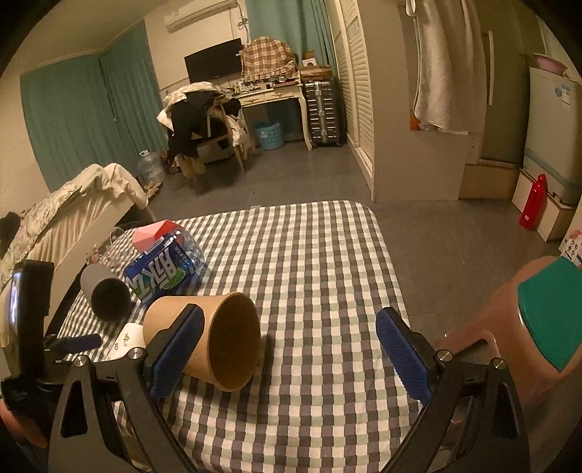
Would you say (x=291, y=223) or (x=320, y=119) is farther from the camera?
(x=320, y=119)

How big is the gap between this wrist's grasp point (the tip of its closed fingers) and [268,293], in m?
0.138

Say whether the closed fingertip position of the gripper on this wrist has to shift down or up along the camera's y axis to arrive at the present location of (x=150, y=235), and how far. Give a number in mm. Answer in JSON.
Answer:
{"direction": "up", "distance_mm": 50}

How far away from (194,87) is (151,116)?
1.812 meters

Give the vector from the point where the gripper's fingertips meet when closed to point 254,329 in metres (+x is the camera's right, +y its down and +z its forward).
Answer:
(-0.036, 0.045, 0.073)

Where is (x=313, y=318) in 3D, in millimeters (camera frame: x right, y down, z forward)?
(23, 78, 227)

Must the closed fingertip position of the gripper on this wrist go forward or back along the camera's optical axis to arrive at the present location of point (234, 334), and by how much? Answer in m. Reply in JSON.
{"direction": "forward", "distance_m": 0.070}

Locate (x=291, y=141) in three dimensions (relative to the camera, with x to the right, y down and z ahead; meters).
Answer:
(0.010, -1.208, 2.451)

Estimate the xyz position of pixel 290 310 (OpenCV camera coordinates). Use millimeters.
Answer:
(-1, 72, 240)

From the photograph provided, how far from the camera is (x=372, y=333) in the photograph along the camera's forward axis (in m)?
0.200

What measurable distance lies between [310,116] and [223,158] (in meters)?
1.053

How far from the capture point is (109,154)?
7.474 feet

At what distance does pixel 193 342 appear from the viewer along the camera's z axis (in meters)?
0.092

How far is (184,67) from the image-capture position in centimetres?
191.1

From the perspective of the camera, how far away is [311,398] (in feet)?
0.531

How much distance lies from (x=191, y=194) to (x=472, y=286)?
212.3 centimetres

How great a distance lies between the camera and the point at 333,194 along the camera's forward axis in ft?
4.715

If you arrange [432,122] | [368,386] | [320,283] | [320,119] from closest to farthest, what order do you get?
1. [368,386]
2. [320,283]
3. [432,122]
4. [320,119]

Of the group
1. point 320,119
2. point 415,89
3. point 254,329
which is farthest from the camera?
point 320,119

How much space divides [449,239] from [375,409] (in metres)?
1.110

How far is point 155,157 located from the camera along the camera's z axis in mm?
2269

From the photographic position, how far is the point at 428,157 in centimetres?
101.4

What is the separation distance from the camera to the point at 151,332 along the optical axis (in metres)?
0.160

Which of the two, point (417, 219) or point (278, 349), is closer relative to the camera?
point (278, 349)

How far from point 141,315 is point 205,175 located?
215.8 centimetres

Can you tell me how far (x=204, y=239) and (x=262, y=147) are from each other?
2.300 meters
